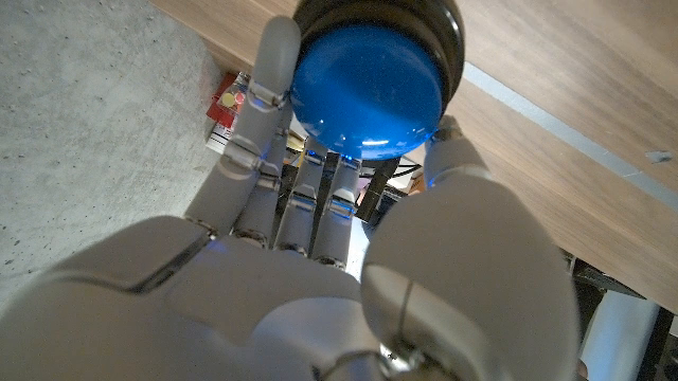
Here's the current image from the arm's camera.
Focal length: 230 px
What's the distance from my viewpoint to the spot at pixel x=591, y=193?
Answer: 30.1 centimeters
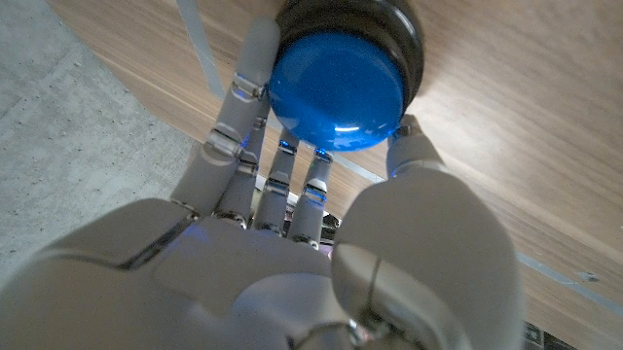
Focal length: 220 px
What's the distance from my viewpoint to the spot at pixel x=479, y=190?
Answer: 18.0 centimeters
